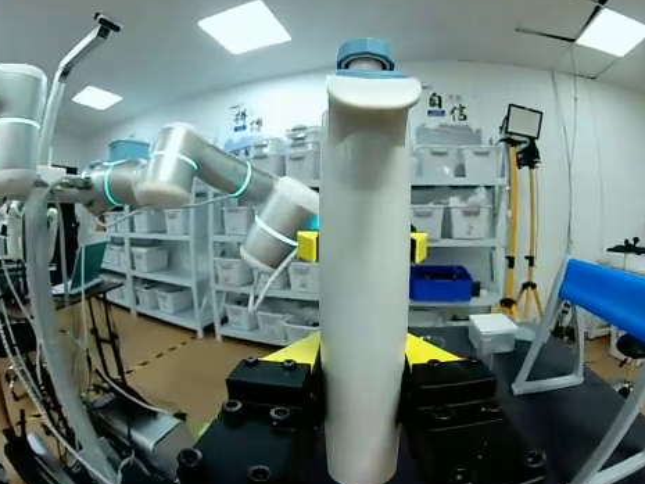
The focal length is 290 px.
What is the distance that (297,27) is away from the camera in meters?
1.911

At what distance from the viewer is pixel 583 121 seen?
181.4 cm

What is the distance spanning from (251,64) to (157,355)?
9.271 feet

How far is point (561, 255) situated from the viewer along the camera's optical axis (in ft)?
6.504

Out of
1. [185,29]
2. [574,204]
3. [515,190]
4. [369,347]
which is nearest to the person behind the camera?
[369,347]

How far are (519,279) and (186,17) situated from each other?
11.613 ft

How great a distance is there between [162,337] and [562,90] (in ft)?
15.053

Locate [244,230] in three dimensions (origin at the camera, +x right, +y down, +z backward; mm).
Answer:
(-648, -88, -2379)

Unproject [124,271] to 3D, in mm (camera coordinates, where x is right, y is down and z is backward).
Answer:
(-2467, 381, -2999)

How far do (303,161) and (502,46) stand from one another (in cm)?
203.8

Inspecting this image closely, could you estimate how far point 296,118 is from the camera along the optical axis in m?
2.695

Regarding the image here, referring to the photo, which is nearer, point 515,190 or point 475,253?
point 515,190

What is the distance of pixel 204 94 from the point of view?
3061 mm

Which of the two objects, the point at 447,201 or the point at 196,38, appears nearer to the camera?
the point at 447,201

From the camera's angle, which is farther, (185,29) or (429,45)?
(429,45)

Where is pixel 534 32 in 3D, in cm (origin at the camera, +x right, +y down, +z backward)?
(163.6, -169.5, -141.9)

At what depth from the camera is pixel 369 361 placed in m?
0.075

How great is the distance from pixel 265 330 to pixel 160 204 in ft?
6.346

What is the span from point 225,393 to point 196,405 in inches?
9.25

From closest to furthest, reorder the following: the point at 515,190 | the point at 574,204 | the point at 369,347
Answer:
1. the point at 369,347
2. the point at 515,190
3. the point at 574,204

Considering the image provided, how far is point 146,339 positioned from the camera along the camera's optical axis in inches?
92.51

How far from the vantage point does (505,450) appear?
0.047 metres

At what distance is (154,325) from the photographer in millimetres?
2721
